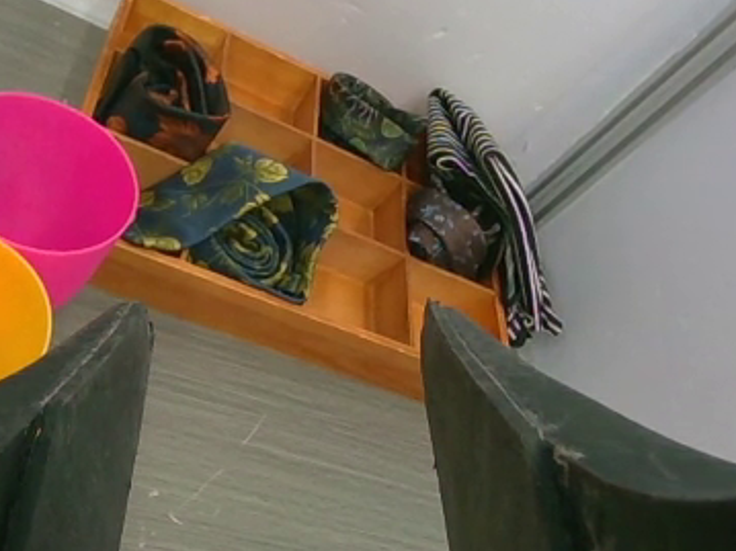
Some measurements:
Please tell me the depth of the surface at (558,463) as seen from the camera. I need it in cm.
7.8 centimetres
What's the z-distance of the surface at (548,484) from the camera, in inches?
3.1 inches
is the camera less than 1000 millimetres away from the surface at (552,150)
yes
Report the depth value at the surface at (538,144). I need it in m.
0.787 metres
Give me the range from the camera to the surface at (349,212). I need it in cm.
66.9 centimetres
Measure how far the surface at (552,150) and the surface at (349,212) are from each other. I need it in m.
0.241 metres
